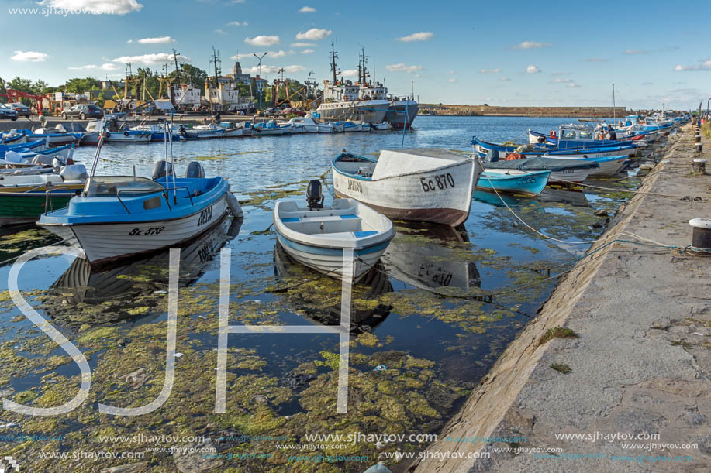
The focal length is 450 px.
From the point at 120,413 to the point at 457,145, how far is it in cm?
5331

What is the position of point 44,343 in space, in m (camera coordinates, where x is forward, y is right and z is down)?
(6.80, -4.69, 1.61)

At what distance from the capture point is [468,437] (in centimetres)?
373

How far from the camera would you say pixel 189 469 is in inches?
166

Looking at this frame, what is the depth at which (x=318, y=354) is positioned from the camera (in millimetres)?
6484

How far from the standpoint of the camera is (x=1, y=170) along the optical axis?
15805 millimetres

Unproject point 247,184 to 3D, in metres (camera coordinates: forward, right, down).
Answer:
(24.03, -5.74, -2.77)

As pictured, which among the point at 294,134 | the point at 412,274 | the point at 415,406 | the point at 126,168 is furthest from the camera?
the point at 294,134

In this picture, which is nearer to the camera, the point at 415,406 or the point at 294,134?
the point at 415,406

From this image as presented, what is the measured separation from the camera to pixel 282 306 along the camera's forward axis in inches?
324

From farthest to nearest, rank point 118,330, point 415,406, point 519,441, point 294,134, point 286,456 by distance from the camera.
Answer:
point 294,134, point 118,330, point 415,406, point 286,456, point 519,441

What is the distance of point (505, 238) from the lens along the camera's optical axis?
512 inches

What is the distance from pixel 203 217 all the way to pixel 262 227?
203 cm

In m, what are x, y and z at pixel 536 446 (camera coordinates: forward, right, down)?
(3.17, 1.27, 1.48)

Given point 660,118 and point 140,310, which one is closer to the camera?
point 140,310

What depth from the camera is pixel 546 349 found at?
15.2ft

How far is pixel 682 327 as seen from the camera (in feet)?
16.1

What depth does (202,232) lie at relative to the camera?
43.8 ft

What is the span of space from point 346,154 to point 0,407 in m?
17.3

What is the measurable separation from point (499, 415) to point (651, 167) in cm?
2698

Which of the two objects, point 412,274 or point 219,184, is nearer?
point 412,274

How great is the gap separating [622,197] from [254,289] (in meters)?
16.5

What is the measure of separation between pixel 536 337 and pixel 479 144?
2476cm
